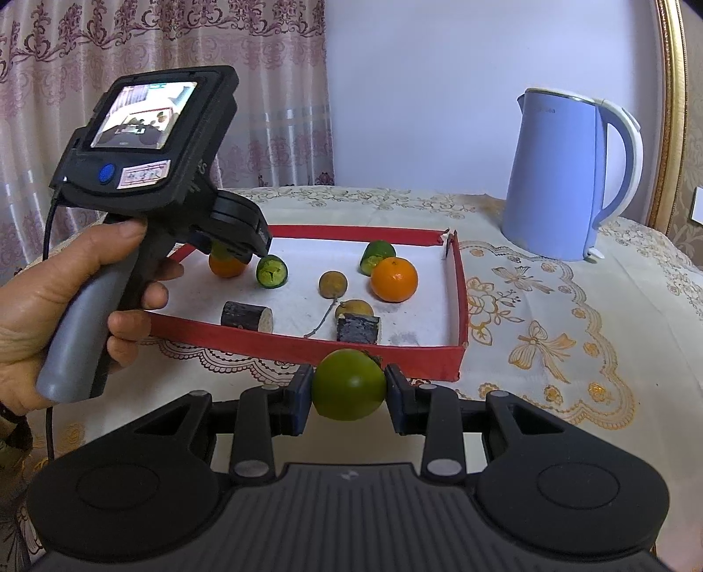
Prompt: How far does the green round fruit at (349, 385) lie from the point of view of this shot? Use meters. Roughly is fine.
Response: 0.12 m.

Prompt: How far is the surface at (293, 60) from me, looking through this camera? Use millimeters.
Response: 1053 mm.

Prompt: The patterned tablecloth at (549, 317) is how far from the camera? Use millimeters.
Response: 281 mm.

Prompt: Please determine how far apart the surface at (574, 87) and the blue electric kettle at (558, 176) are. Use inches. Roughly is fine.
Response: 28 in.

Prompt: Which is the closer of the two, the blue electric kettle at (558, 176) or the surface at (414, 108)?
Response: The blue electric kettle at (558, 176).

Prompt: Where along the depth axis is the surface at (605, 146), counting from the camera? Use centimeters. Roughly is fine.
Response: 30 cm.

